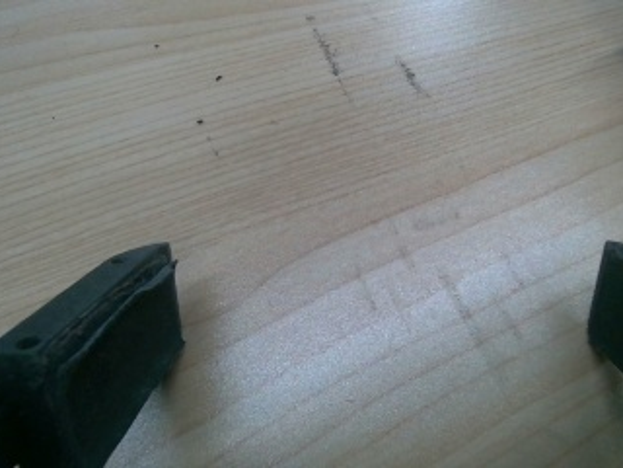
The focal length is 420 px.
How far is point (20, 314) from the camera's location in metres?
0.10

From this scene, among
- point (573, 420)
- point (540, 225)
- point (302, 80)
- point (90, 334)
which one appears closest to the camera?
point (90, 334)

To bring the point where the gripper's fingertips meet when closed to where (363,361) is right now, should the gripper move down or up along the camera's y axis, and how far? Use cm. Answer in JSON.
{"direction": "down", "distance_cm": 2.1}

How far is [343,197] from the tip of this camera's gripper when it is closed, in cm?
1.9

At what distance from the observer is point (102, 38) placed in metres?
0.15

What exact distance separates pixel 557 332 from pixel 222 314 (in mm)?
78

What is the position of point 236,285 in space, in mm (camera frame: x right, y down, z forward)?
(-18, 13, 104)

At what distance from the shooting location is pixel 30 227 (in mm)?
116

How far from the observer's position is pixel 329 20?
144 millimetres

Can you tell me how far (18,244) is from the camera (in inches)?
4.47

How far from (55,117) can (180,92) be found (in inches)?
1.48

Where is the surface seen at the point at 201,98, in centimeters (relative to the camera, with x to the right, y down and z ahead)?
(-3.3, -4.1, 13.1)

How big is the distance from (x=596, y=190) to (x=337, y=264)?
73 millimetres

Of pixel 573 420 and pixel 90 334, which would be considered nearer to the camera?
pixel 90 334

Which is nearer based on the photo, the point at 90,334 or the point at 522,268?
the point at 90,334

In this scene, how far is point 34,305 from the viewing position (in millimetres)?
106

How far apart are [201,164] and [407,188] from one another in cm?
5.8

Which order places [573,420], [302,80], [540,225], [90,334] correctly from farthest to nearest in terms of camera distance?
[302,80], [540,225], [573,420], [90,334]

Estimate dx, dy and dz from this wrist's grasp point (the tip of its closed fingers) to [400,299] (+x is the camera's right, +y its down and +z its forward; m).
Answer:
(0.004, 0.008, -0.013)

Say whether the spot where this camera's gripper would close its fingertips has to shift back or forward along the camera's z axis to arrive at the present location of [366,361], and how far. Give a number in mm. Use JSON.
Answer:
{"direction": "back", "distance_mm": 19}

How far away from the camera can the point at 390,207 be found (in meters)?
0.11

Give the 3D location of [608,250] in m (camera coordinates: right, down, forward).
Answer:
(0.057, 0.003, 0.077)

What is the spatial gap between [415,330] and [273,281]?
36mm

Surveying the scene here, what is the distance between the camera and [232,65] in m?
0.14

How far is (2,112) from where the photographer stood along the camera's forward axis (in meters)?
0.13

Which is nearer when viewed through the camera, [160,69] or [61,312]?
[61,312]
